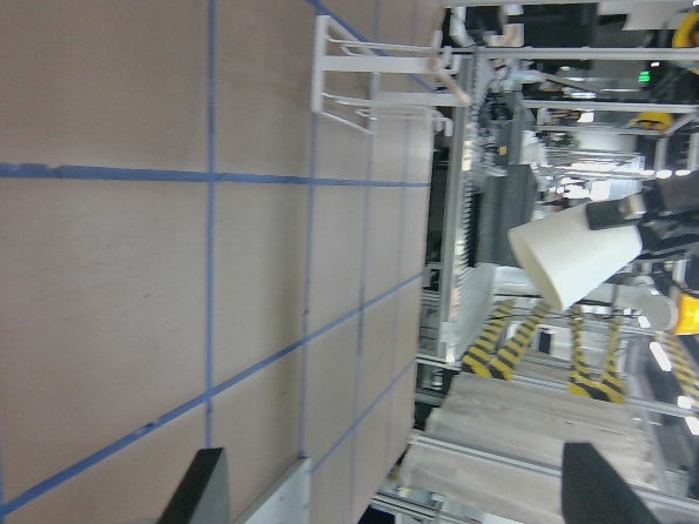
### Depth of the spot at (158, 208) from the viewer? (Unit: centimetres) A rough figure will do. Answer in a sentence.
The spot at (158, 208) is at a depth of 50 centimetres.

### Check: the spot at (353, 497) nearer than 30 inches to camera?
no

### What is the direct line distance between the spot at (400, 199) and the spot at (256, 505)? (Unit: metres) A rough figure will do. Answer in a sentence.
The actual distance between the spot at (400, 199) and the spot at (256, 505) is close to 0.70 metres.

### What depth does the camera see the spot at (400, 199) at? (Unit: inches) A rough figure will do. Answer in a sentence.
From the lens, the spot at (400, 199) is about 47 inches away.

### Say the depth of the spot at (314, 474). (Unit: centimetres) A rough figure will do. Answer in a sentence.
The z-distance from the camera to the spot at (314, 474) is 93 centimetres.

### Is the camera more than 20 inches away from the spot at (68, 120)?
no

